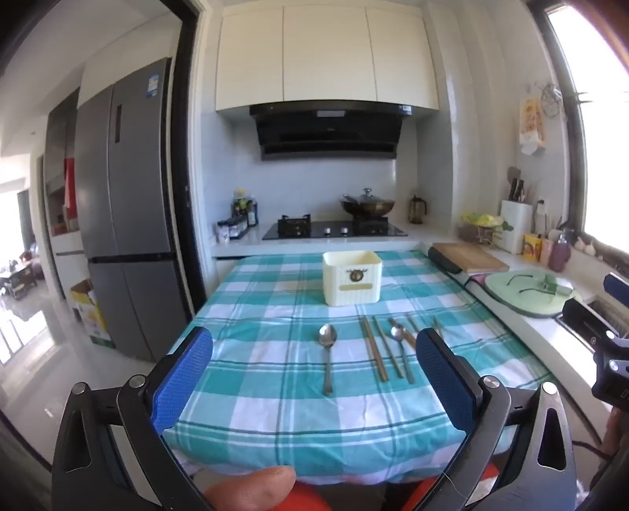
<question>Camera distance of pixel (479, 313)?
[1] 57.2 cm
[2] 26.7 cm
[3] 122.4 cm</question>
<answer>[1] 57.2 cm</answer>
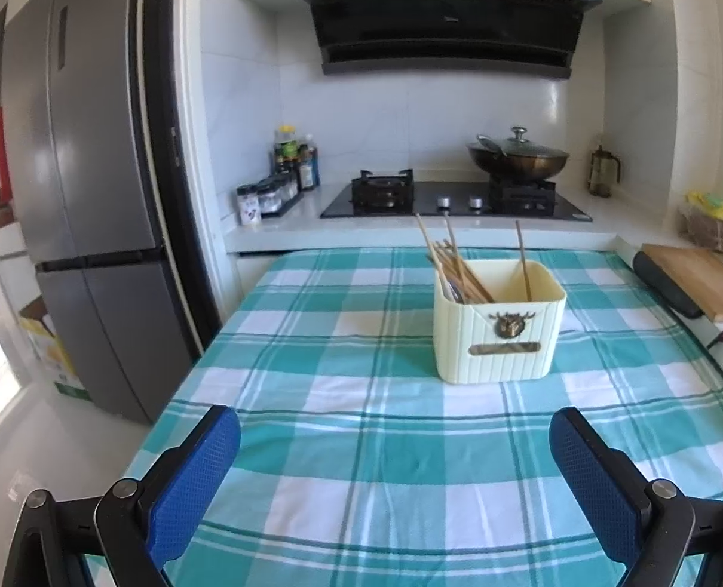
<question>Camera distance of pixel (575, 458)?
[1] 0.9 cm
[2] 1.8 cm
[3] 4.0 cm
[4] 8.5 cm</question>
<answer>[4] 8.5 cm</answer>
